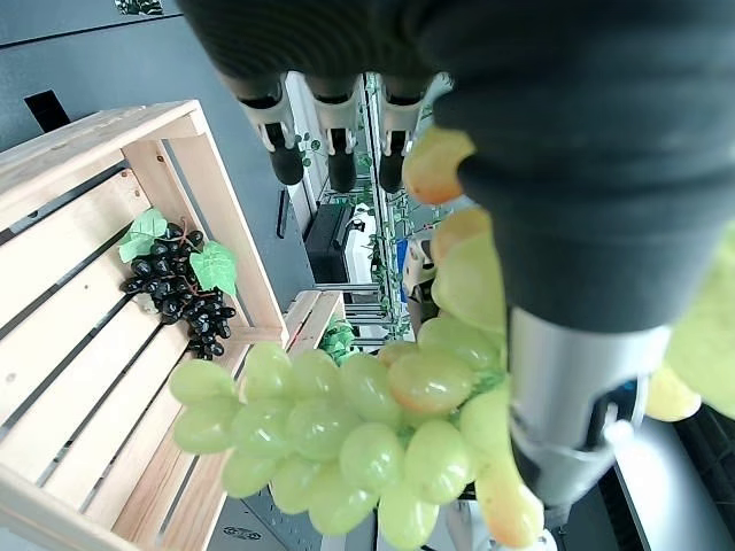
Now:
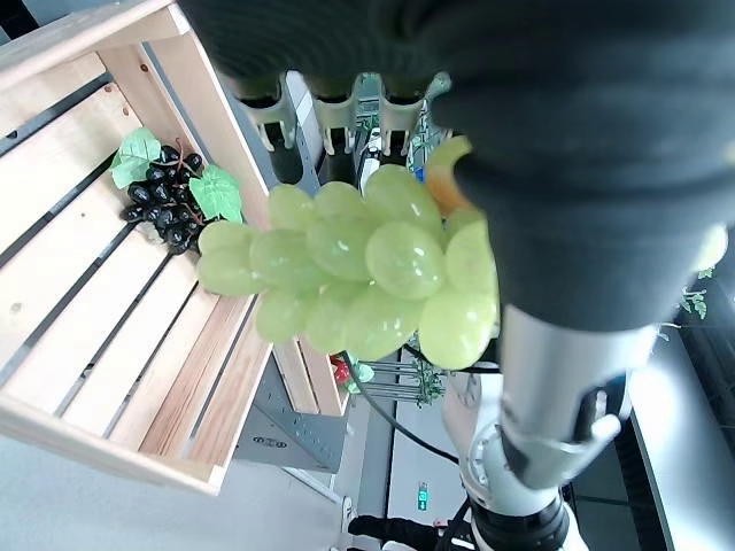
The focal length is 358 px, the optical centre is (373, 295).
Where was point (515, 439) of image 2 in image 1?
on the gripper
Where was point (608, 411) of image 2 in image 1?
on the gripper
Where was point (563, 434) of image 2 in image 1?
on the gripper
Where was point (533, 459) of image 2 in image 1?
on the gripper
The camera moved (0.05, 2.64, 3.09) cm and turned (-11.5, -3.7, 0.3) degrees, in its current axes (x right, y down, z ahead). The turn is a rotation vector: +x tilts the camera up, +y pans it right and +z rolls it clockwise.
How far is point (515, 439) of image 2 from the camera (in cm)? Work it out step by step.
Match in image 1: it moves with the camera, so can't triangulate
Estimated depth ≈ 9.0 cm
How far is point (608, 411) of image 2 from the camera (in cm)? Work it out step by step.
Match in image 1: it moves with the camera, so can't triangulate
Estimated depth ≈ 7.6 cm
